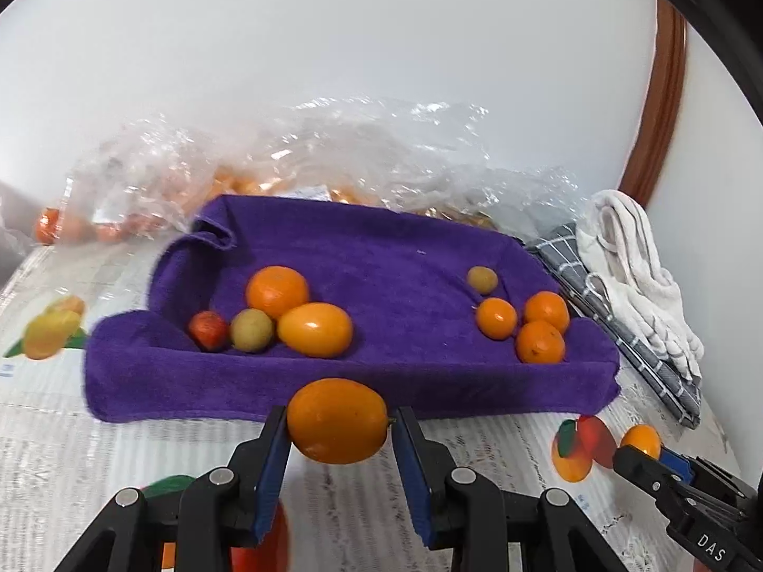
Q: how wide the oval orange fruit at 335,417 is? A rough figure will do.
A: roughly 35 mm
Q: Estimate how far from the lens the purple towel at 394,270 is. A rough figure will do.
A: roughly 281 mm
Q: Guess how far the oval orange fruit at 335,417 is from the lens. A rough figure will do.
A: roughly 104 mm
